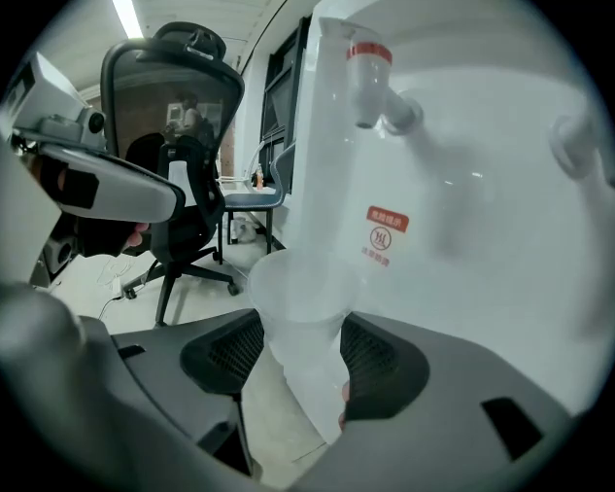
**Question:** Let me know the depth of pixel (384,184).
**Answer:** Around 4 inches.

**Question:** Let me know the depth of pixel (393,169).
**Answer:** Around 4 inches.

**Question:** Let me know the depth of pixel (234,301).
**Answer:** Around 27 inches.

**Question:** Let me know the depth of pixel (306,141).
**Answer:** Around 5 inches.

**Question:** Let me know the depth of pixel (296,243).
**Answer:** Around 6 inches.

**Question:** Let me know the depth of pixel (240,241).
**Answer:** Around 49 inches.

